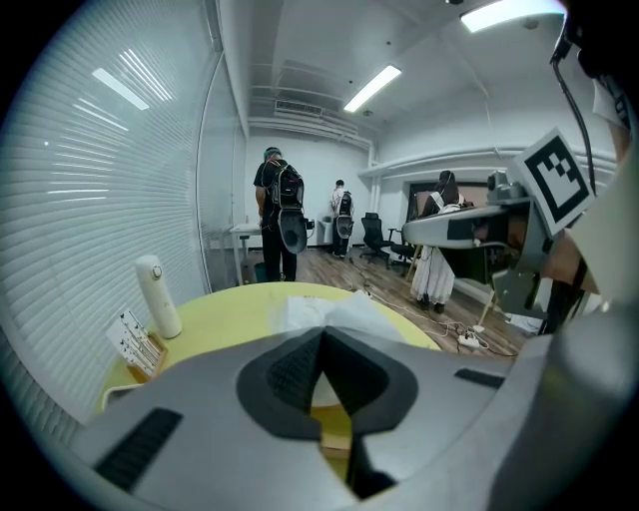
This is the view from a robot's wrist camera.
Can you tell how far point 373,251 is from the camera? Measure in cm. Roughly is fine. 369 cm
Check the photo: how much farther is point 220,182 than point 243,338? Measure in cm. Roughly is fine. 91 cm
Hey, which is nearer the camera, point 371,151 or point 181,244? point 181,244
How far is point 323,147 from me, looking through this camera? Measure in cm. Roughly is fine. 302 cm
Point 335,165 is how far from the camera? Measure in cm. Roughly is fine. 322 cm
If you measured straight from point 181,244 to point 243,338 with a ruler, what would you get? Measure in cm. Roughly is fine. 72 cm
